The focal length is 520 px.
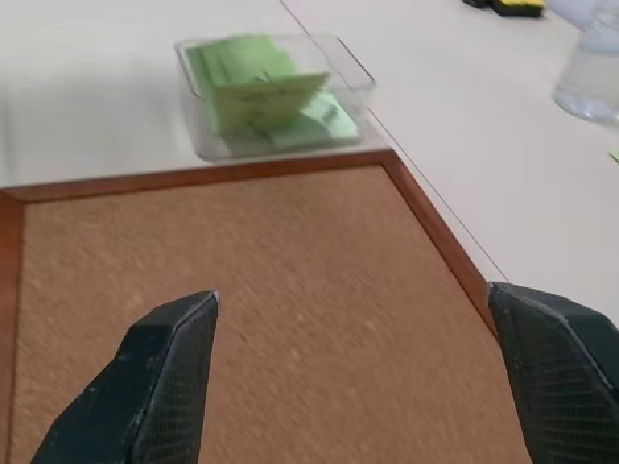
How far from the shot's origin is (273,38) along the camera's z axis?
0.45 meters

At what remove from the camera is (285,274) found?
320 millimetres

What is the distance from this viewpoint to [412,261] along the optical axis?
0.34m

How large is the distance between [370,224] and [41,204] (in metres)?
0.22

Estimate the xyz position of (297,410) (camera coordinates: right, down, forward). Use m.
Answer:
(-0.006, 0.089, 0.256)

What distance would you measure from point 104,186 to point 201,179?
65 millimetres

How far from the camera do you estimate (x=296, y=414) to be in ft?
0.83

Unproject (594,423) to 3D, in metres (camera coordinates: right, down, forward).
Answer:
(0.037, 0.025, 0.066)

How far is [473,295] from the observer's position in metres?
0.33

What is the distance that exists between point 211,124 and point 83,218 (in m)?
0.13

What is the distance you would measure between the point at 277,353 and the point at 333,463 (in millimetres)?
64

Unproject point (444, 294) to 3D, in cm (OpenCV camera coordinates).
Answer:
(8.5, 4.0, 32.6)

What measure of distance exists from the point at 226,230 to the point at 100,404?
0.923 ft

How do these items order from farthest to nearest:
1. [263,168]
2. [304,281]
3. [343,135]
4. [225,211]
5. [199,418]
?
1. [343,135]
2. [263,168]
3. [225,211]
4. [304,281]
5. [199,418]

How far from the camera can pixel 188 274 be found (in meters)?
0.31

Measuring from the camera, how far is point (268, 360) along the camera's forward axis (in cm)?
27.5

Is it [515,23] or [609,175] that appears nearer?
[609,175]

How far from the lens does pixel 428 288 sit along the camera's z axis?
0.33 m

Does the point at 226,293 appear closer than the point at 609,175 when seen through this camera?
Yes

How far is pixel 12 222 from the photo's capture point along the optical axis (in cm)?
32.1

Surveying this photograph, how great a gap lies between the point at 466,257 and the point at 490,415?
0.12 metres

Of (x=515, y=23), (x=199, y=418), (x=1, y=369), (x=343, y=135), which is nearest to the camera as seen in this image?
(x=199, y=418)

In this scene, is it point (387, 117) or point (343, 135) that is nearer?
point (343, 135)
